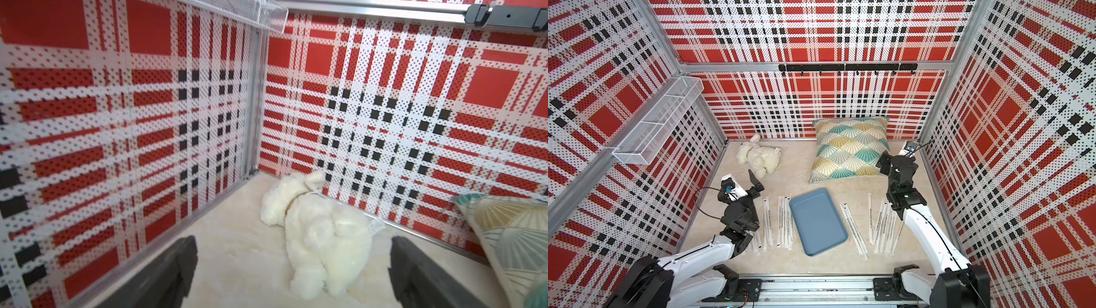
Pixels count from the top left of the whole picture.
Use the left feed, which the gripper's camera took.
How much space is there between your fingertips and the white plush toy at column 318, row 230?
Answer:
roughly 0.228 metres
